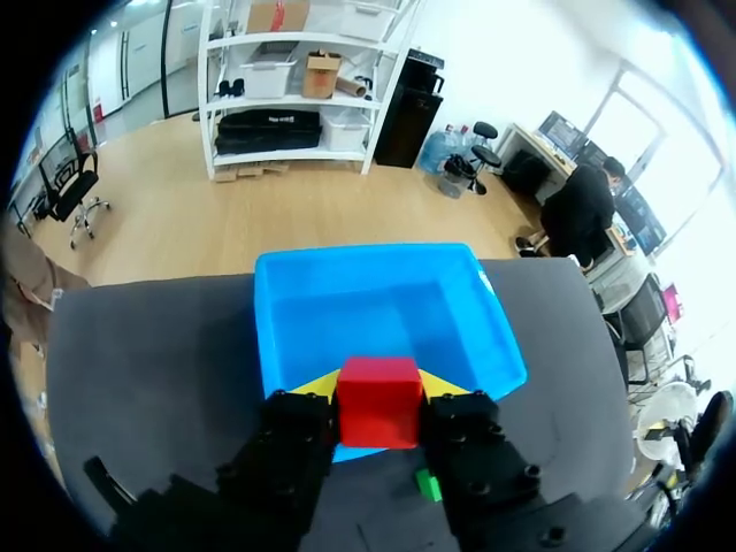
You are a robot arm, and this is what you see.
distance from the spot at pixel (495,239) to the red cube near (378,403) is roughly 6.1 feet
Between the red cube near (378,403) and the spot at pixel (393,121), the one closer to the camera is the red cube near (378,403).
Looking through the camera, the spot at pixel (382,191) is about 5.1 feet away.
